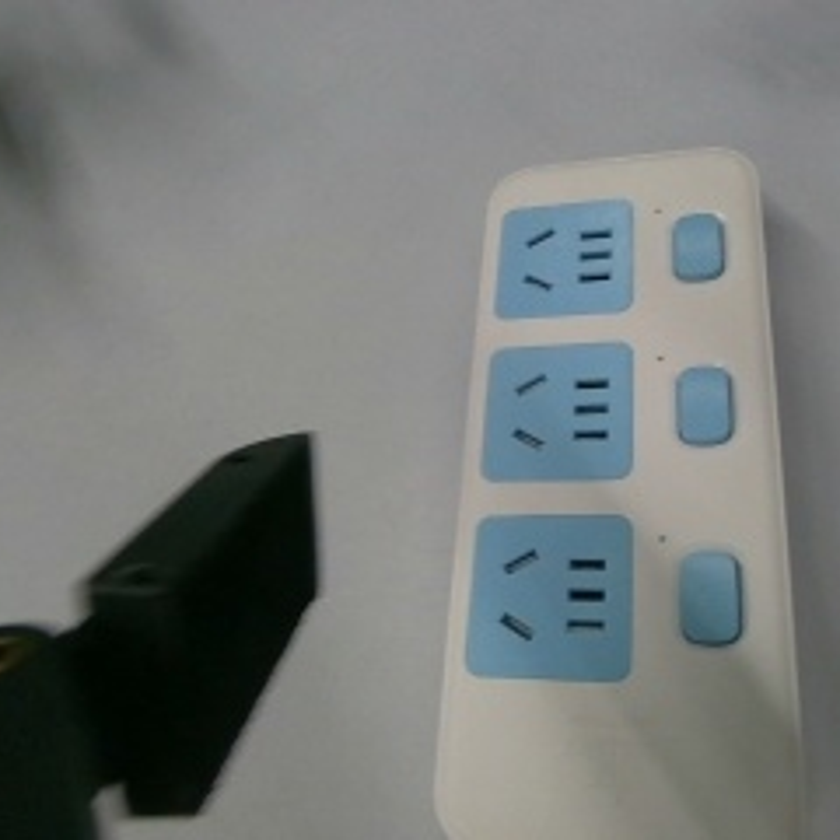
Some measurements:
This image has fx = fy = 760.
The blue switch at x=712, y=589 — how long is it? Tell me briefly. I'd put the blue switch at x=712, y=589 at 0.018 m.
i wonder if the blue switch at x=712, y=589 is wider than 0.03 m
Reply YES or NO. NO
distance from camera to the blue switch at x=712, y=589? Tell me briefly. Roughly 0.151 m from the viewpoint.
